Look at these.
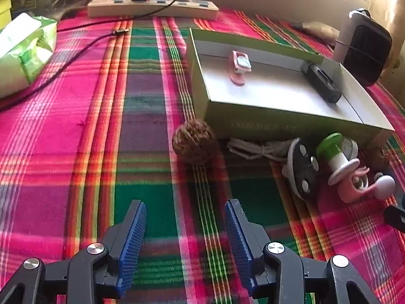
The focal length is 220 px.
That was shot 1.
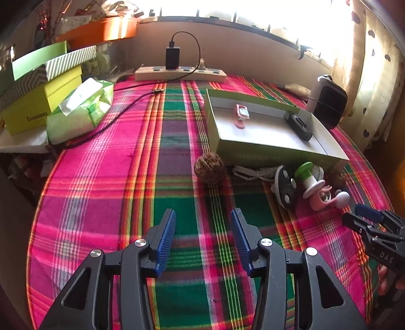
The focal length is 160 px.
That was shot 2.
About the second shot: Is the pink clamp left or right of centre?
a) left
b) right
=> b)
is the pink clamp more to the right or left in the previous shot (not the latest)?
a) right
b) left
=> a)
